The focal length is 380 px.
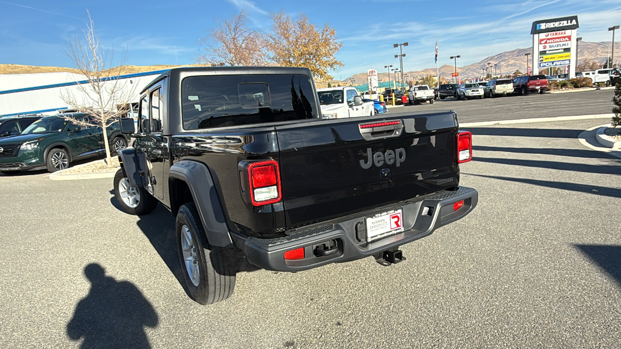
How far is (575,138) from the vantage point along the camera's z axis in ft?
33.5

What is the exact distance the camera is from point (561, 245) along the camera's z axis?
153 inches

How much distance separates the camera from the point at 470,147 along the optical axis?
352cm

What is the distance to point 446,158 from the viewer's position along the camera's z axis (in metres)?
3.31

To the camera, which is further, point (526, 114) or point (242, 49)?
point (242, 49)

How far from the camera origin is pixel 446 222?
3.19 metres

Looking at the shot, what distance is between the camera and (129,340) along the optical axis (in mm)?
2836

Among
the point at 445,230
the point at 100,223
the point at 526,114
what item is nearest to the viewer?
the point at 445,230

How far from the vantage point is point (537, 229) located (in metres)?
4.37

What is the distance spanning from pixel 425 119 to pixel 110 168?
401 inches

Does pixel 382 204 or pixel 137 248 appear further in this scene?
pixel 137 248

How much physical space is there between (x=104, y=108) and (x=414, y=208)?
1227cm

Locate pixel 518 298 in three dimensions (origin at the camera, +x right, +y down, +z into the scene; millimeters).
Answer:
(1639, 981, 2994)

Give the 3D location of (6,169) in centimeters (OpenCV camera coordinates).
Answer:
(-866, -13, 1082)

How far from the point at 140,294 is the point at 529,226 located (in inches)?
169

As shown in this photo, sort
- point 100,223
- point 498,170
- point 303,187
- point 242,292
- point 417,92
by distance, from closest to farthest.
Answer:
point 303,187 → point 242,292 → point 100,223 → point 498,170 → point 417,92

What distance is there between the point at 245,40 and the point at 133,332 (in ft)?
72.2

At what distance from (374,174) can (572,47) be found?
50.9m

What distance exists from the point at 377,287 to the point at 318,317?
0.67m

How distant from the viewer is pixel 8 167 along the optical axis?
10852mm

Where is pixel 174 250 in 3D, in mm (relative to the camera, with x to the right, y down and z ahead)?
(-1635, 918, 4562)

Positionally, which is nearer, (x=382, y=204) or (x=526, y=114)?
(x=382, y=204)

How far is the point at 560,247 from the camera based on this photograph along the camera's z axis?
12.6ft
